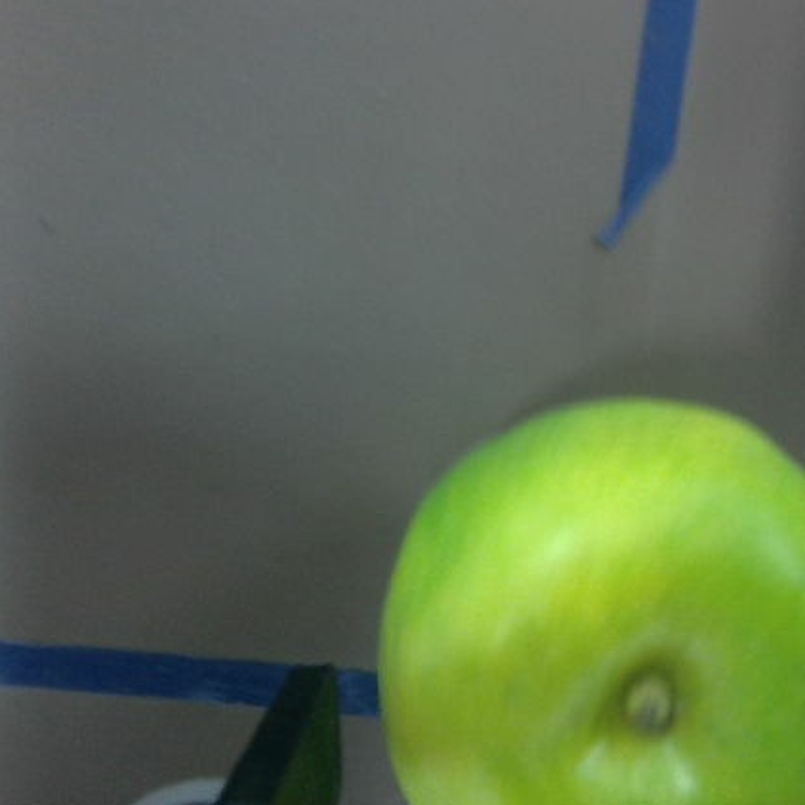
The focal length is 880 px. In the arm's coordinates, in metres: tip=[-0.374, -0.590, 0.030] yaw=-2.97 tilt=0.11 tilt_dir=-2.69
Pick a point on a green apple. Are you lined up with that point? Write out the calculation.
Green apple: pixel (632, 626)
Where the gripper would land: (602, 681)
Error right in the picture ≈ 0.001 m
Error up in the picture ≈ 0.021 m
Picture right, in the arm's axes = (cos(yaw), sin(yaw)) = (cos(-2.97), sin(-2.97)) = (-0.985, -0.171)
Picture up, in the arm's axes = (-sin(yaw), cos(yaw)) = (0.171, -0.985)
Move = error right × picture right + error up × picture up = 0.001 × (-0.985, -0.171) + 0.021 × (0.171, -0.985) = (0.003, -0.021) m
New position = tip + move = (-0.374, -0.590) + (0.003, -0.021) = (-0.371, -0.611) m
Distance to move = √(0.003² + (-0.021)²) = 0.021 m
Lined up (within 0.02 m)? 0.021 ≥ 0.02, so no
